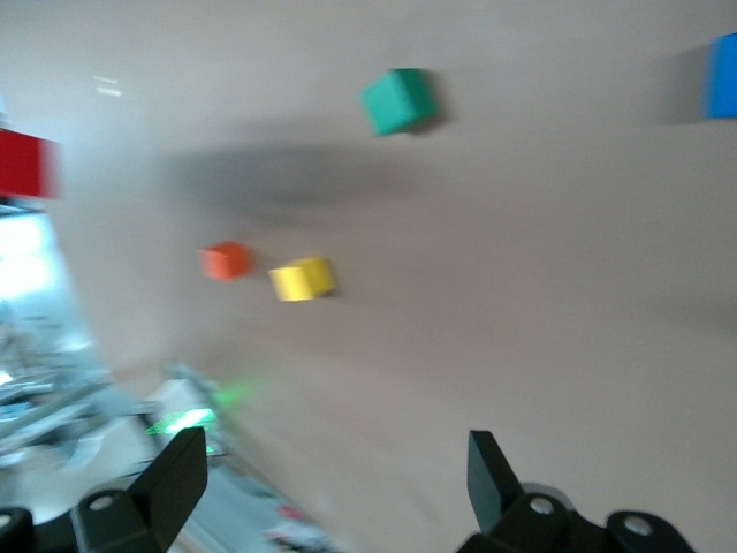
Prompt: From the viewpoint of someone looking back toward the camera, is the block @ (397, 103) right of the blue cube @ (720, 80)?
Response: yes

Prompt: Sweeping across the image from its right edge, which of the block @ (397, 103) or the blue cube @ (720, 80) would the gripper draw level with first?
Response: the blue cube

